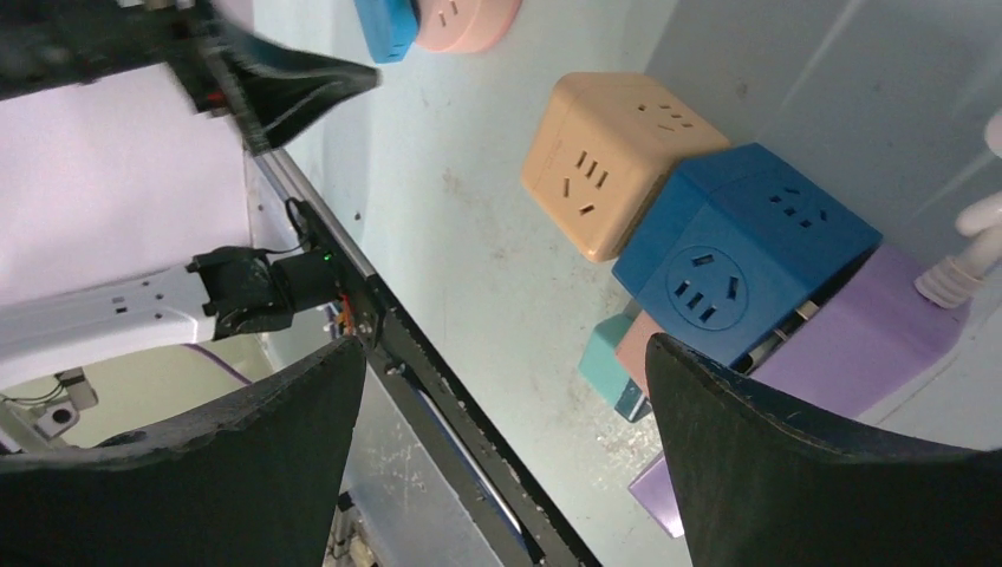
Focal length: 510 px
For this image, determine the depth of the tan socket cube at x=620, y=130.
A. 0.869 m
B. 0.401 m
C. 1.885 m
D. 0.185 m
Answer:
D
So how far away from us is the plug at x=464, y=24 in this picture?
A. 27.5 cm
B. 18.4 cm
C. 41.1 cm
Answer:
A
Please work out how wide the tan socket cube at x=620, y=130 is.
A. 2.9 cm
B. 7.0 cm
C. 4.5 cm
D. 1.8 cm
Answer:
B
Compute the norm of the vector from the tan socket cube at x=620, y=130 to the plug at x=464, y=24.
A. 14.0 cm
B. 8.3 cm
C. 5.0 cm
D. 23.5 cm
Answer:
A
